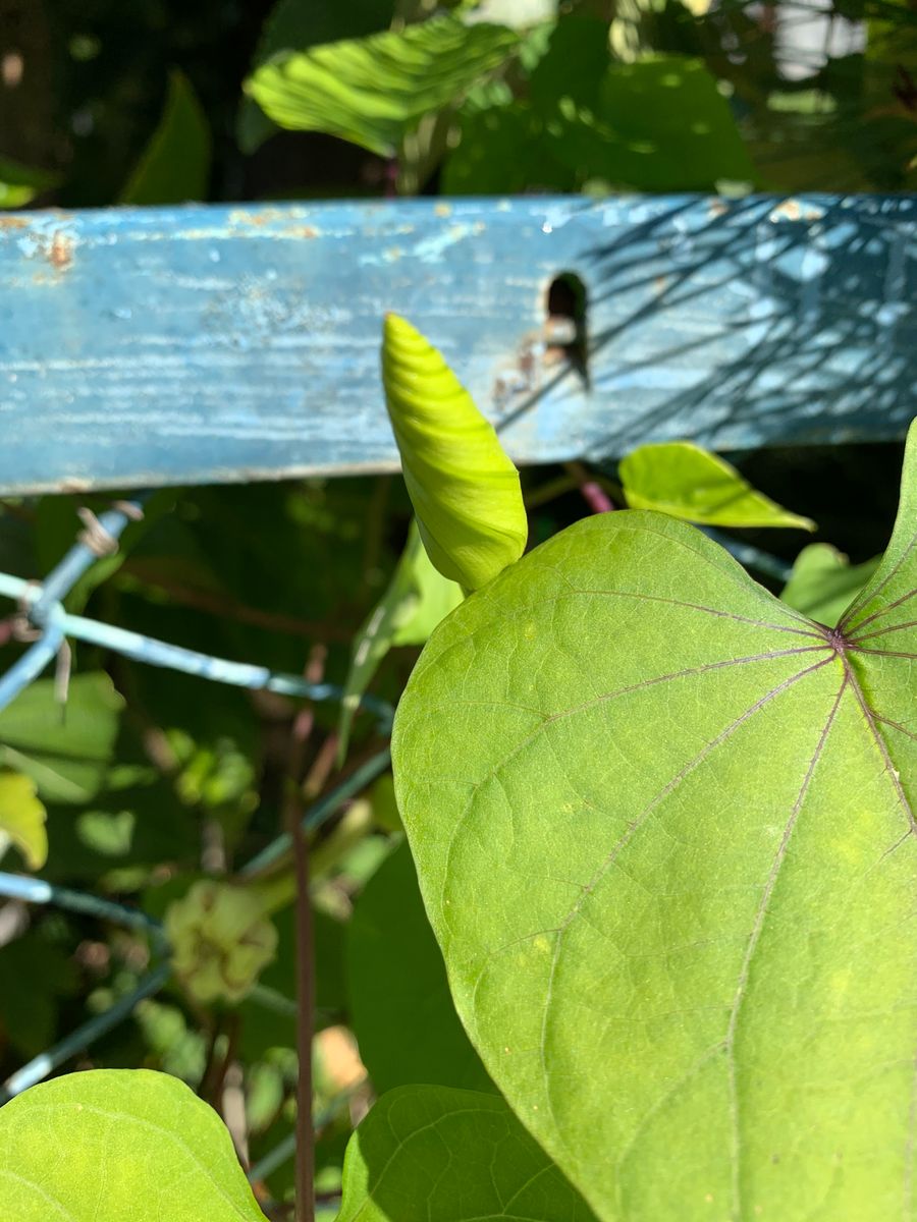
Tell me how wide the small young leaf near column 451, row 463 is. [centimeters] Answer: Approximately 1.7cm.
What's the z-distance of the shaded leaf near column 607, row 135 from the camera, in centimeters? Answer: Approximately 40.2cm.
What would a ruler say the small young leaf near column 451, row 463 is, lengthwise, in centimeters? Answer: Approximately 4.8cm.
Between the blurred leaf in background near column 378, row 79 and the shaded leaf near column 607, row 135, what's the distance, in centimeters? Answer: Approximately 5.8cm.
